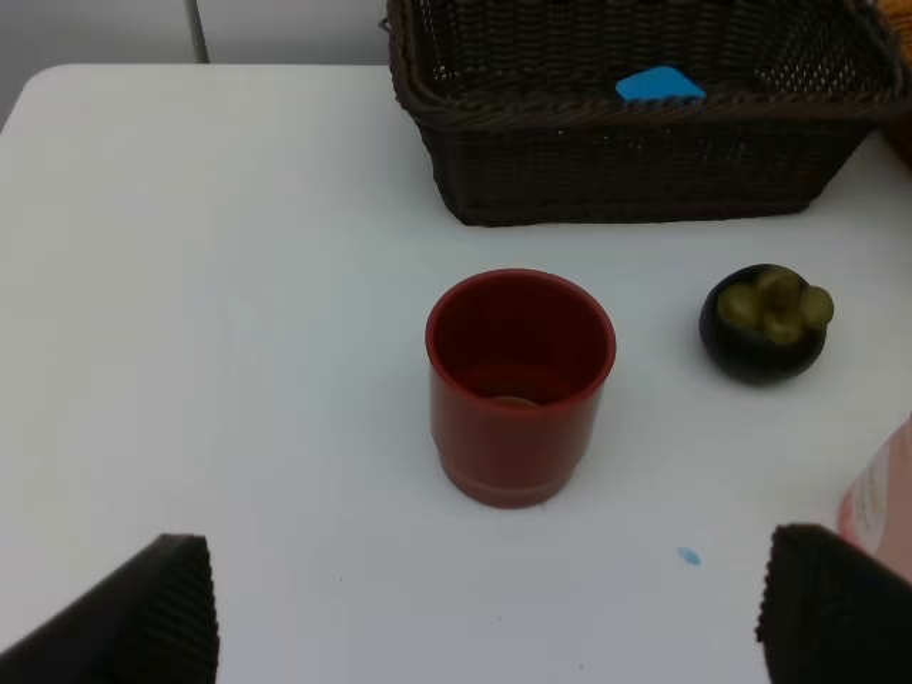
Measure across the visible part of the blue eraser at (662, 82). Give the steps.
True span: about 4.9 cm
Edges: (617, 84), (691, 81)
Span in the image = sqrt((691 - 617)^2 + (84 - 81)^2) = 74 px
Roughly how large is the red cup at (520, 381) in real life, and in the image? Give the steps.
True span: about 11.0 cm
Edges: (520, 270), (520, 506)
Span in the image = 506 - 270 = 236 px
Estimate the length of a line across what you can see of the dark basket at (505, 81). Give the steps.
True span: about 25.8 cm
Edges: (409, 112), (901, 112)
Span in the image = 901 - 409 = 492 px
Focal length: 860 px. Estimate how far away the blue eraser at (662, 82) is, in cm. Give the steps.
Depth = focal length * true span / span in the image = 860 * 4.9 / 74 = 56.9 cm
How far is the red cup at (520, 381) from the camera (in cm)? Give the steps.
Depth = focal length * true span / span in the image = 860 * 11.0 / 236 = 40.1 cm
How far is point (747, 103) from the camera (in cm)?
45.3
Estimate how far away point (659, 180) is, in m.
0.51
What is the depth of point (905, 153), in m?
0.57
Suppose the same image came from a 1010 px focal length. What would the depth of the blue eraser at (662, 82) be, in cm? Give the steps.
Depth = focal length * true span / span in the image = 1010 * 4.9 / 74 = 66.9 cm
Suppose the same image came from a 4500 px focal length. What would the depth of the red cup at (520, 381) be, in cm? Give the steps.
Depth = focal length * true span / span in the image = 4500 * 11.0 / 236 = 209.7 cm
